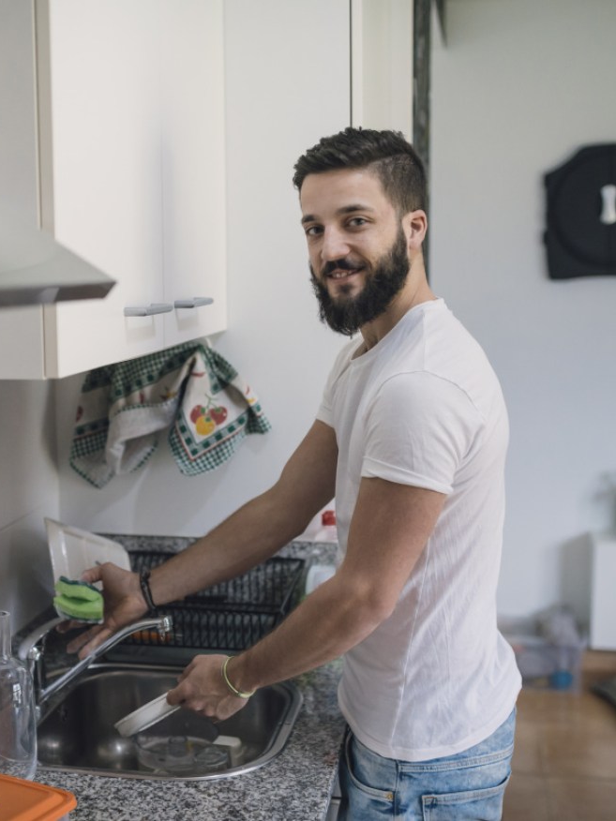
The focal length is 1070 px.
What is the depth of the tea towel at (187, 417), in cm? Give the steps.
Opposite edges: (68, 461), (261, 406)
Physical span ≈ 37.5 cm
Apparent span = √((261 − 68)² + (461 − 406)²) = 201 px
Depth = focal length × physical span / apparent span = 1070 × 37.5 / 201 = 199.6 cm
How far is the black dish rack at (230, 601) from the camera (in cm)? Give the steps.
Opposite edges: (133, 565), (306, 573)
Physical span ≈ 29.9 cm
Apparent span = √((306 − 133)² + (573 − 565)²) = 173 px
Depth = focal length × physical span / apparent span = 1070 × 29.9 / 173 = 184.9 cm
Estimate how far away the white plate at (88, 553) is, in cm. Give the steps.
Opposite edges: (49, 552), (127, 553)
Physical span ≈ 14.3 cm
Apparent span = √((127 − 49)² + (553 − 552)²) = 78 px
Depth = focal length × physical span / apparent span = 1070 × 14.3 / 78 = 196.2 cm
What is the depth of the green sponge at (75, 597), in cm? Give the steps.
Opposite edges: (53, 600), (103, 600)
Physical span ≈ 8.2 cm
Apparent span = 103 − 53 = 50 px
Depth = focal length × physical span / apparent span = 1070 × 8.2 / 50 = 175.5 cm
